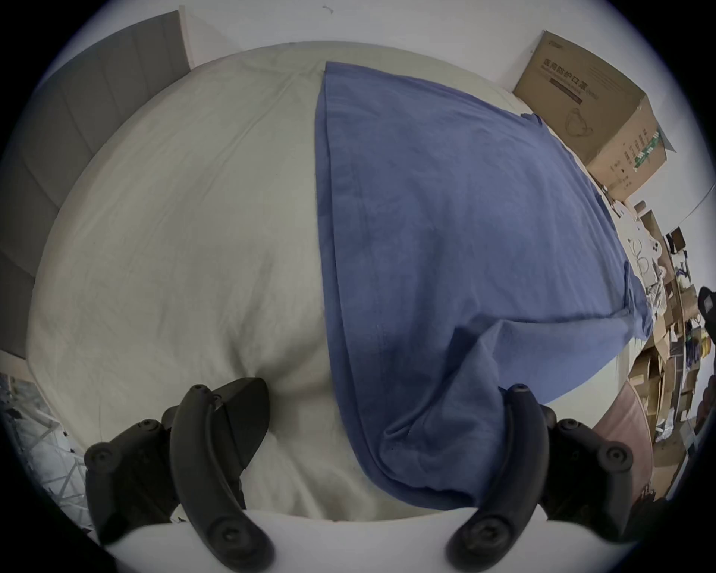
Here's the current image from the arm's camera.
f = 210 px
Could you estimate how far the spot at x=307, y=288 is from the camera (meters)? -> The depth is 0.107 meters.
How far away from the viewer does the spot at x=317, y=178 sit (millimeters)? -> 132 millimeters, roughly.
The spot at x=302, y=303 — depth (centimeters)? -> Its depth is about 10.4 centimeters.
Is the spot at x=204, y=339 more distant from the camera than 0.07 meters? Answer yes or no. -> yes
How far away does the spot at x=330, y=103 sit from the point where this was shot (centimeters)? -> I'd estimate 17.3 centimeters.
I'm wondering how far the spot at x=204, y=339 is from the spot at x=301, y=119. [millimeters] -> Straight line: 202 millimeters.
